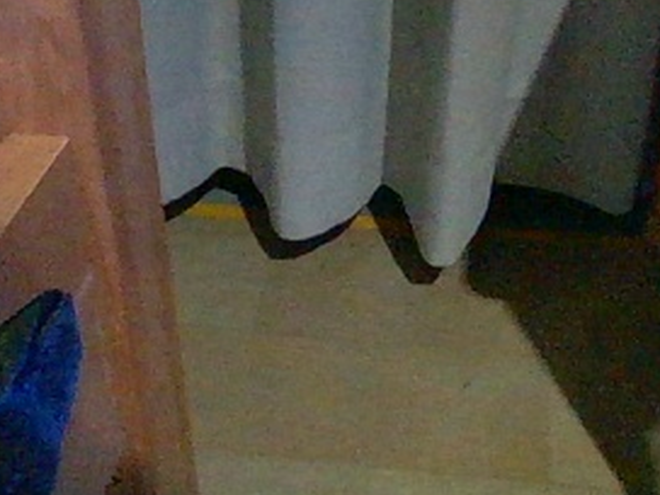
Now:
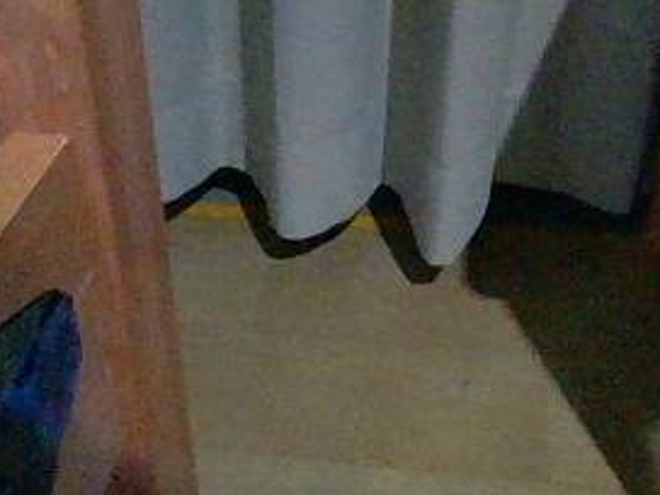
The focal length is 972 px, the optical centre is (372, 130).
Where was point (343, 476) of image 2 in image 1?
[343, 477]
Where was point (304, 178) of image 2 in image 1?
[304, 178]
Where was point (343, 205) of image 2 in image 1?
[343, 205]
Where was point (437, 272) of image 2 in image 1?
[438, 273]
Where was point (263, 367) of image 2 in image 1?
[263, 367]
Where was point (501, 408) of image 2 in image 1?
[501, 409]
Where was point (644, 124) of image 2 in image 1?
[644, 125]
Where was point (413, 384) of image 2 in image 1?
[413, 384]
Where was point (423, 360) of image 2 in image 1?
[423, 360]
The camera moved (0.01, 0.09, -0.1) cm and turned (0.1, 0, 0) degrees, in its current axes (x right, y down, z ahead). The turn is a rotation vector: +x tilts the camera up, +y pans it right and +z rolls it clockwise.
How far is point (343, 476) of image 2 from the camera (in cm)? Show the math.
Same point in image 1: (343, 477)
Lens distortion: small
Without the rotation = (343, 477) rotated by (-0.1, 0, 0) degrees = (343, 479)
Parallax in y = 479 − 476 = 3 px, too small to triangulate
Estimated depth ≈ 72.2 cm
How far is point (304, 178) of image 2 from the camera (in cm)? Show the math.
Same point in image 1: (304, 178)
Lens distortion: small
Without the rotation = (304, 178) rotated by (-0.1, 0, 0) degrees = (304, 180)
Parallax in y = 180 − 178 = 2 px, too small to triangulate
Estimated depth ≈ 88.1 cm
